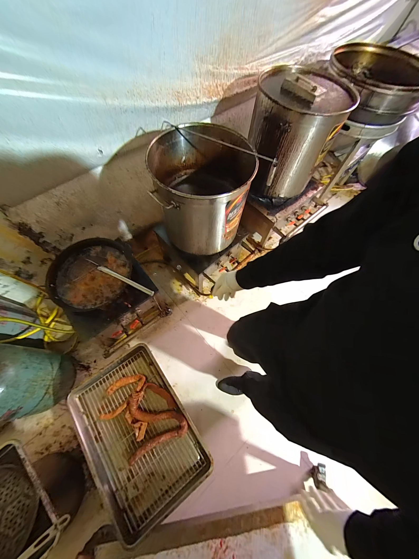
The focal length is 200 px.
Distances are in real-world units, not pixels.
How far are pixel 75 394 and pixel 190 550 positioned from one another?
32.02 inches

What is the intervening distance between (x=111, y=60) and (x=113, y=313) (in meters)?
1.104

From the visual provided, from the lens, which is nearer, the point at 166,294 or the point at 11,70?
the point at 11,70

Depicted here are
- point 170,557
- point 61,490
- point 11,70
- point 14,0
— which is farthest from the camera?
point 61,490

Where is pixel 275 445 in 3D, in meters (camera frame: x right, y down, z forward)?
(0.371, 0.941, 1.114)

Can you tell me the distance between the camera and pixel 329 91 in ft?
3.383

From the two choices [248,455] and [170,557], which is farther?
[248,455]

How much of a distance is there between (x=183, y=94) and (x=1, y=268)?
140.5 centimetres

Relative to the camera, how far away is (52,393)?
0.973m

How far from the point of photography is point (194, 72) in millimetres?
1025

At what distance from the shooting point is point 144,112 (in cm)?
97.4

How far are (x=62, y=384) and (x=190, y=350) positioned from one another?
708mm

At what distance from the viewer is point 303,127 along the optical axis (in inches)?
37.69

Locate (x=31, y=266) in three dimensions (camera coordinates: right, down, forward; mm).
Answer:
(-1111, -81, 1226)

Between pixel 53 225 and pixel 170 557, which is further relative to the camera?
pixel 53 225

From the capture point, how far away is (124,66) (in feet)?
2.789

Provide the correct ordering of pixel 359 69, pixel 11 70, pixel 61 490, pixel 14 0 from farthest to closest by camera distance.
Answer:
pixel 359 69 → pixel 61 490 → pixel 11 70 → pixel 14 0

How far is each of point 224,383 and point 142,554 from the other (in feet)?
2.446

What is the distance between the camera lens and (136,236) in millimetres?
1579

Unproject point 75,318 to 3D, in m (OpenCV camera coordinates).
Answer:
(-0.632, 0.186, 0.927)

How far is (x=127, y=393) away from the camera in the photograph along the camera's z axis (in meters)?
0.901

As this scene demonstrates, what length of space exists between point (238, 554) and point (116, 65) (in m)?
2.118

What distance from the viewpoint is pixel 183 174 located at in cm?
109.9
